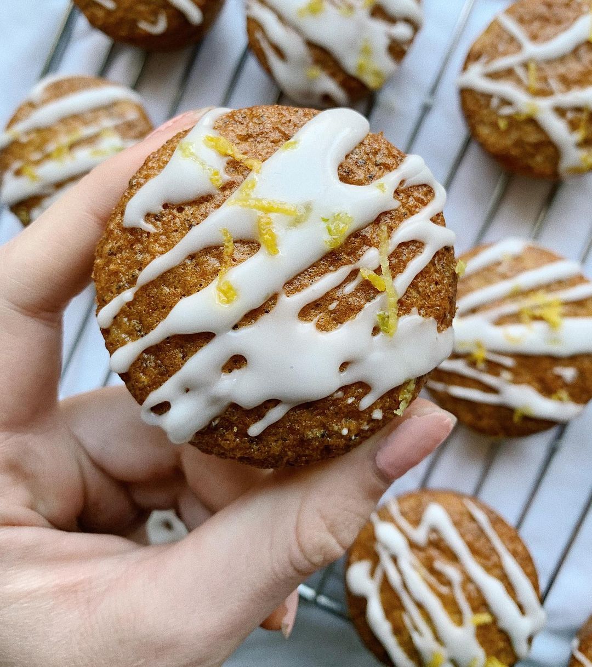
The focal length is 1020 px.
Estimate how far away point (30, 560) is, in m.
0.205
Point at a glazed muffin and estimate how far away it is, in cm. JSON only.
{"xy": [275, 285], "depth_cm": 17.9}
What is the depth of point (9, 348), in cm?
21.7
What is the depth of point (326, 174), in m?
0.182
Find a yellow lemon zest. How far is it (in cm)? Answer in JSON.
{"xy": [388, 286], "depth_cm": 18.3}
